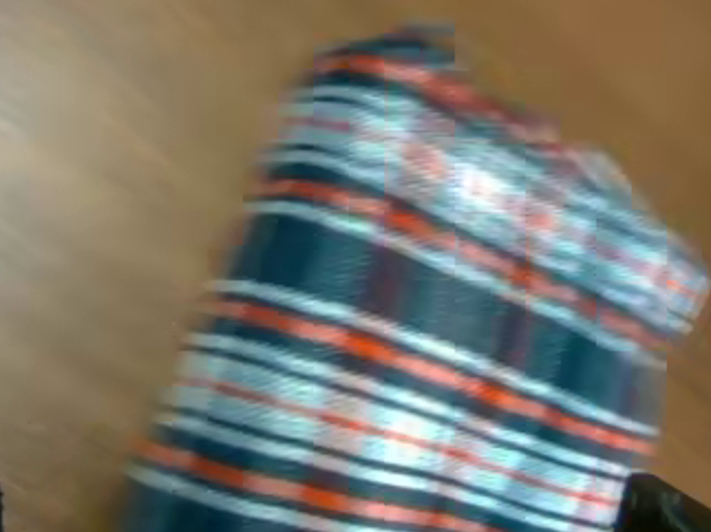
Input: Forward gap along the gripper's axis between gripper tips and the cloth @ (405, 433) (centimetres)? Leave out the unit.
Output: 8.6
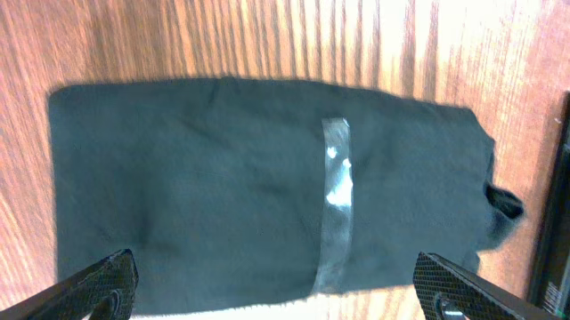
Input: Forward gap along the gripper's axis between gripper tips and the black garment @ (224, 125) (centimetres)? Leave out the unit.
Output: 6.9
